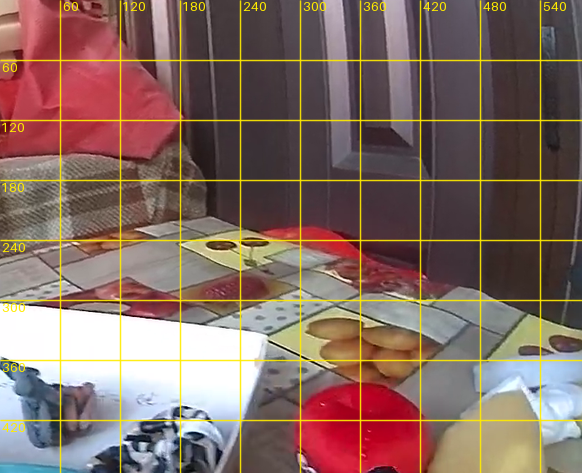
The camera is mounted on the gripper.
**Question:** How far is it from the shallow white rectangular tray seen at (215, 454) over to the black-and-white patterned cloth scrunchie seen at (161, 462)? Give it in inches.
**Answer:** ~1.0 inches

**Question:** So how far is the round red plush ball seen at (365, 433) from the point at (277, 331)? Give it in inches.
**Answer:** Estimated: 8.4 inches.

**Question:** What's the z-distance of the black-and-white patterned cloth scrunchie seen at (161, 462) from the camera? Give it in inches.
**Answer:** Approximately 7.9 inches.

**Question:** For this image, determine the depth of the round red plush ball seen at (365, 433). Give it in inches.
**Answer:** Its depth is about 8.7 inches.

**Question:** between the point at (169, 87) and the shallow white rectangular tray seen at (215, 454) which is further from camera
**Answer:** The farther one is the point at (169, 87).

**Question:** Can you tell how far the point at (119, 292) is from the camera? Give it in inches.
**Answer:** Estimated at 19.9 inches.

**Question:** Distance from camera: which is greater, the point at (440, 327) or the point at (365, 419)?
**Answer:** I'd go with the point at (440, 327).

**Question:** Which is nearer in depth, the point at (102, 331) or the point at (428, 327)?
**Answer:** That's the point at (102, 331).

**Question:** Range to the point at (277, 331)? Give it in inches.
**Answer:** Roughly 16.9 inches.

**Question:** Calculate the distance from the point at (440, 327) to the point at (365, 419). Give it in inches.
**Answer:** Best guess: 9.3 inches.

